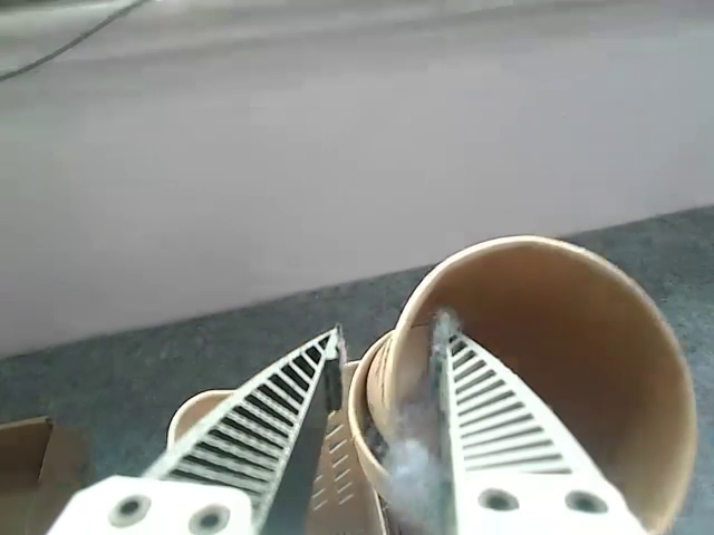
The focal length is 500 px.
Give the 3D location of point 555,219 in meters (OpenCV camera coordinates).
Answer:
(0.198, -0.048, 0.504)

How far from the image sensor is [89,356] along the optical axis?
44.2 centimetres

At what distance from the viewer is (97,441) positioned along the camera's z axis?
37.8cm

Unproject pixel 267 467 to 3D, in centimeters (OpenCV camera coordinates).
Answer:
(-1.6, 3.5, 8.8)

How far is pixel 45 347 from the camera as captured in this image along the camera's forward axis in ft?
1.481

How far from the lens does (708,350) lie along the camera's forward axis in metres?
0.404

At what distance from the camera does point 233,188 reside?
0.398 metres

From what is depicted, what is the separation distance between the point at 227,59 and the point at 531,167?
0.906ft

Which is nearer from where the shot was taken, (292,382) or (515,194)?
(292,382)

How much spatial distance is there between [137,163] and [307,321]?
0.624 ft

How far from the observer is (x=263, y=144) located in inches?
14.95

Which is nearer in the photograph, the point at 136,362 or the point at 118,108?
the point at 118,108

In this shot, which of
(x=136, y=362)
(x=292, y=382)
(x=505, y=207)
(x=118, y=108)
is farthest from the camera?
(x=505, y=207)

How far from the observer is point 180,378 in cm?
41.7

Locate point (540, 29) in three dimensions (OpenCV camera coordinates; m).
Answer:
(0.136, -0.176, 0.374)

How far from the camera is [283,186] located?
1.335 ft

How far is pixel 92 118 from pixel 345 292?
25.0cm

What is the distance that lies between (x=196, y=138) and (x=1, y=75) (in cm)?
11.8

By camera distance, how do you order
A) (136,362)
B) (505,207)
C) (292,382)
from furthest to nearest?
(505,207)
(136,362)
(292,382)

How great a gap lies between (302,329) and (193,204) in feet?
0.464

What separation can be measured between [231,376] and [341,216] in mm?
163

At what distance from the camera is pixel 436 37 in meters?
0.359

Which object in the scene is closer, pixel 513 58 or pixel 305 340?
pixel 513 58
